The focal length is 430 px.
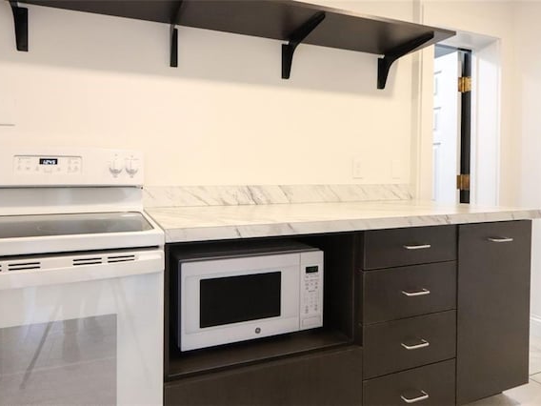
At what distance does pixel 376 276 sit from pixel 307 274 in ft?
0.79

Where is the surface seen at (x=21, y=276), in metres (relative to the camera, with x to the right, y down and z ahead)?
(-0.57, 0.17, 1.01)

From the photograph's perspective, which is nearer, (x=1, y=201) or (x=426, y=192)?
(x=1, y=201)

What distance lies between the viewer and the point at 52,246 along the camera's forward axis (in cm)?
105

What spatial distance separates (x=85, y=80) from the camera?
169 cm

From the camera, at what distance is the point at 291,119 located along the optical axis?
2077mm

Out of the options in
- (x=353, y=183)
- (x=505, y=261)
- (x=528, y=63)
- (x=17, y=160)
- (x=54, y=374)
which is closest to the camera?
(x=54, y=374)

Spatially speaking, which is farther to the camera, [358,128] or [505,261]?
[358,128]

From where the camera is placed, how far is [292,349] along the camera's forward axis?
1433mm

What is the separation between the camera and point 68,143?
5.46 ft

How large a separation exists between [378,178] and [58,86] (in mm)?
1545

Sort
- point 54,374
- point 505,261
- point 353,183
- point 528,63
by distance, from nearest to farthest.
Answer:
point 54,374 < point 505,261 < point 353,183 < point 528,63

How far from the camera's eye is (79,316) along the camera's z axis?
107 centimetres

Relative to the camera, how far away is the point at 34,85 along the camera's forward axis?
1.62m

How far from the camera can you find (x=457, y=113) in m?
2.92

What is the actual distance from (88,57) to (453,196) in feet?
7.90

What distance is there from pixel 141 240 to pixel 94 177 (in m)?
0.53

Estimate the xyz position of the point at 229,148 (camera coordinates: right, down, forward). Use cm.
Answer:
(-18, -24, 194)

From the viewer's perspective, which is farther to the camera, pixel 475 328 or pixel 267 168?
pixel 267 168

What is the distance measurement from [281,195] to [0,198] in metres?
1.11

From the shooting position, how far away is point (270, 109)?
79.8 inches

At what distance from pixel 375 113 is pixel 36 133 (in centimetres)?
158

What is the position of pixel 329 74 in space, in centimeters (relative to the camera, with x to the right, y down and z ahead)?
(29, -64, 216)
